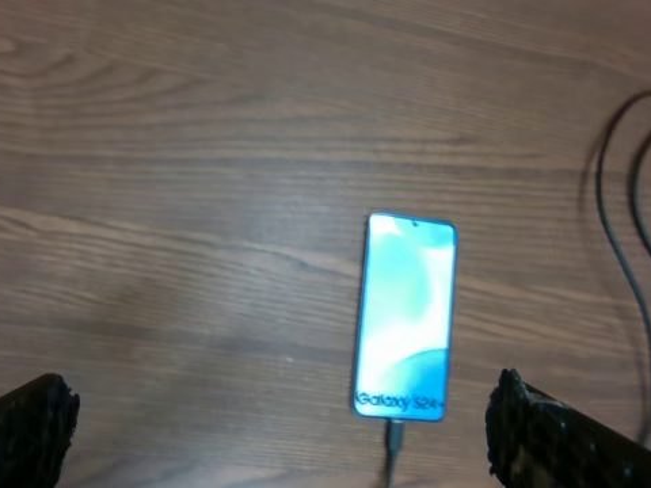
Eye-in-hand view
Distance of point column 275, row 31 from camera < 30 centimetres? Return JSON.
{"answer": false}
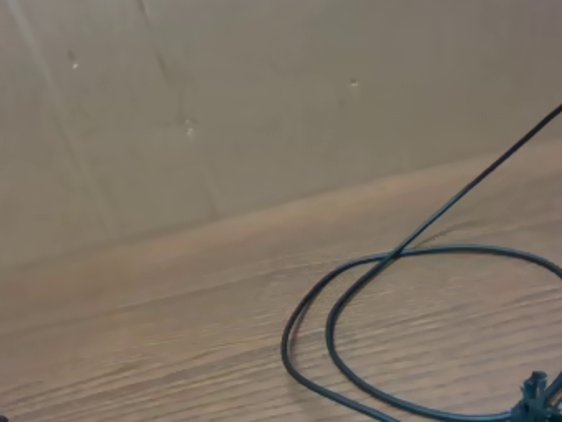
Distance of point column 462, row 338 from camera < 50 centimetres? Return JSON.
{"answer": true}
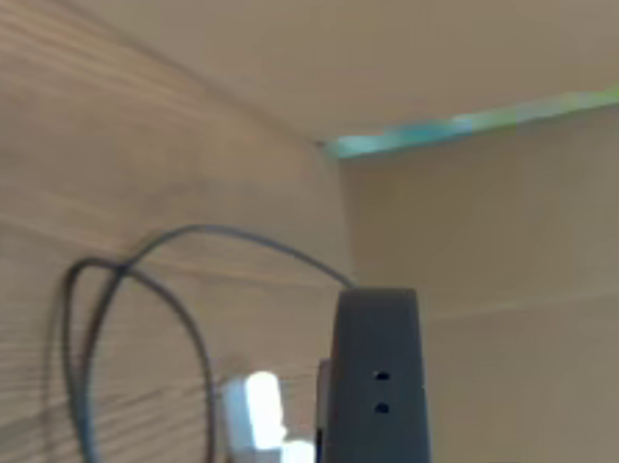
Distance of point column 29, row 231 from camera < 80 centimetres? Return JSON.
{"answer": true}
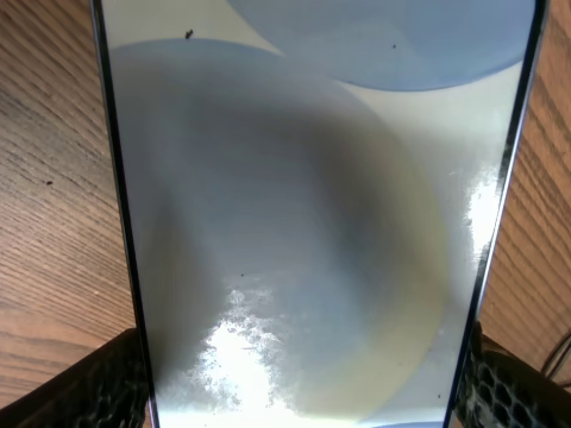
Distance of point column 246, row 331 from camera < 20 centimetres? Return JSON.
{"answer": true}
